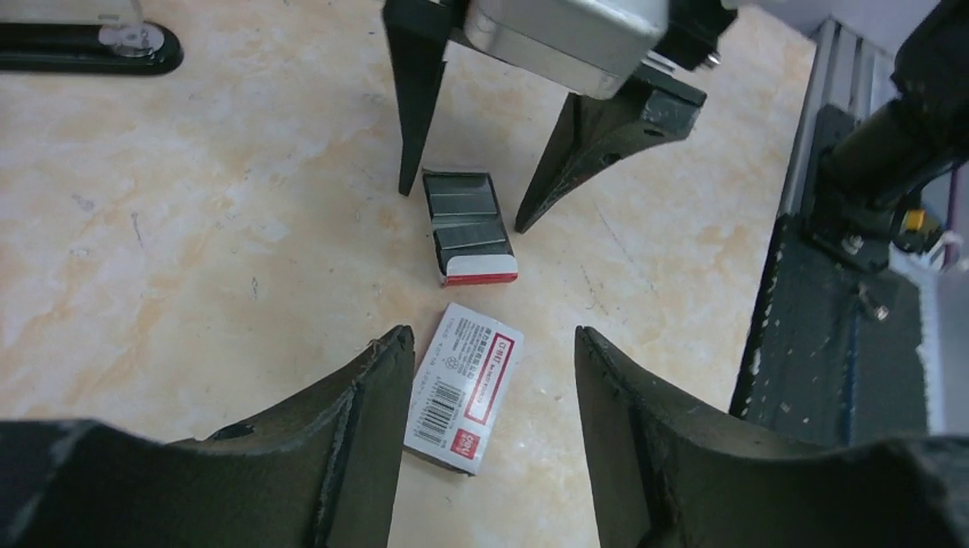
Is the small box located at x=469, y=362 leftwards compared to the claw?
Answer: Yes
